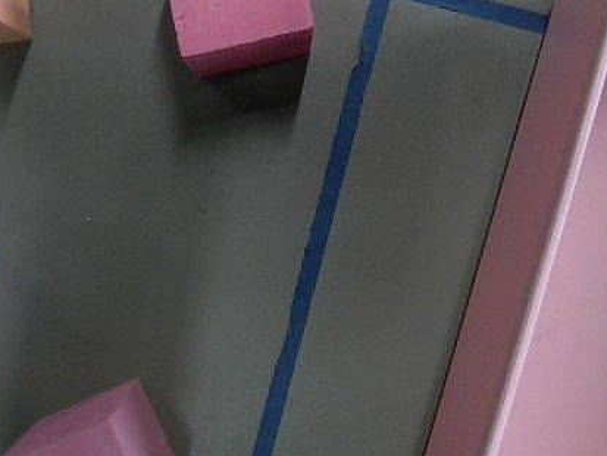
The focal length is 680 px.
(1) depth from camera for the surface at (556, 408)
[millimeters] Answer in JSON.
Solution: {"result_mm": 364}
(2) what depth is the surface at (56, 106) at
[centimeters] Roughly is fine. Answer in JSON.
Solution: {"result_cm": 35}
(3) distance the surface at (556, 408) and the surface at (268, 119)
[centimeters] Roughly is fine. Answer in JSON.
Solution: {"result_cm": 21}
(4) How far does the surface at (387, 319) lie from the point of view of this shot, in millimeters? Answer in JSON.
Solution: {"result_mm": 361}
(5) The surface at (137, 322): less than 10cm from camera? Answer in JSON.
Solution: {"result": false}
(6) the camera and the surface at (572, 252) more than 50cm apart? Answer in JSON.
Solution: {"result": false}
